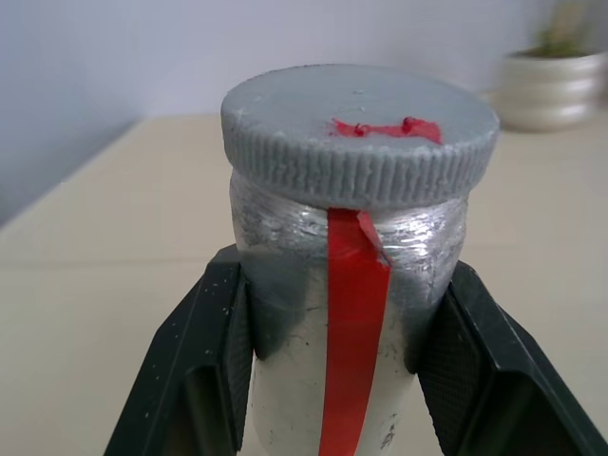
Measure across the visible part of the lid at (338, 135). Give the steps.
Real span ≈ 4.4 cm
Opposite edges: (223, 131), (494, 142)
Apparent span = √((494 − 223)² + (142 − 131)²) = 271 px
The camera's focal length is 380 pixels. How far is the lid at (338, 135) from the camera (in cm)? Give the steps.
Distance from the camera = focal length × real span / apparent span = 380 × 4.4 / 271 = 6.2 cm
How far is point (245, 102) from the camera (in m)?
0.065
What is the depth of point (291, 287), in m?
0.063
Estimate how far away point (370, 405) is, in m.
0.077
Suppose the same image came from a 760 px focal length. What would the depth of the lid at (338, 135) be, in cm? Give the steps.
Distance from the camera = focal length × real span / apparent span = 760 × 4.4 / 271 = 12.3 cm
